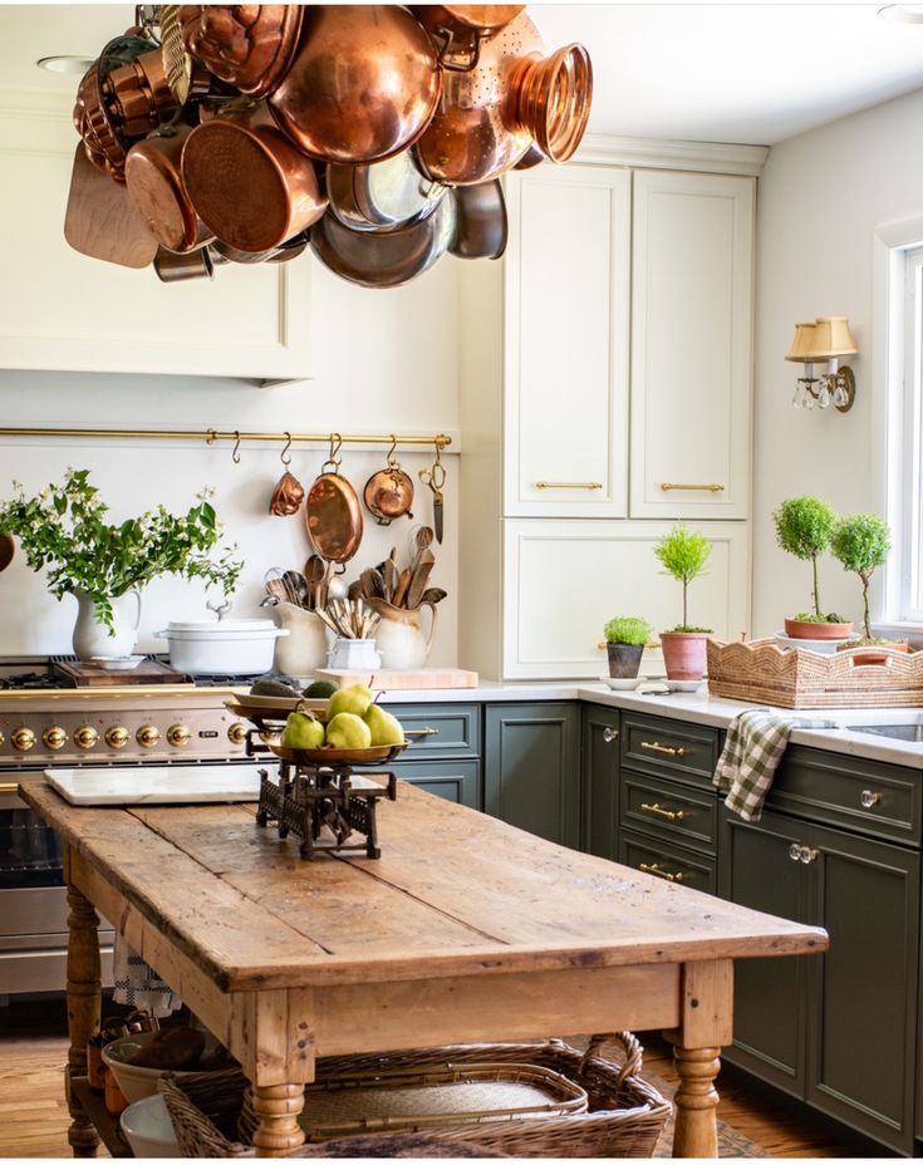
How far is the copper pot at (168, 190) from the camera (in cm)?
235.5
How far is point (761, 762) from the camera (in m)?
3.561
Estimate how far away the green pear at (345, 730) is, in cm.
237.7
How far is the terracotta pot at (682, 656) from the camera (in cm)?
438.3
